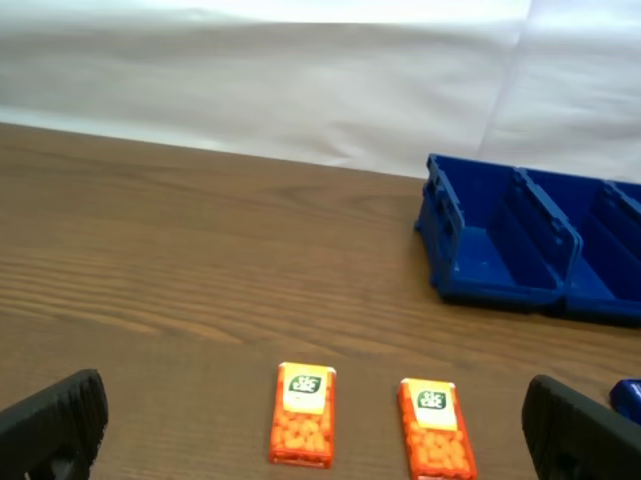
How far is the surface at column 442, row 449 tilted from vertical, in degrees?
88
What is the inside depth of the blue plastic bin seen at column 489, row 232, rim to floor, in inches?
3
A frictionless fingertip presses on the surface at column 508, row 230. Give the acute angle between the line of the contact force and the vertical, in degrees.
86
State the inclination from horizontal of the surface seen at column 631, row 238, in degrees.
88
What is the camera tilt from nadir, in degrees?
57
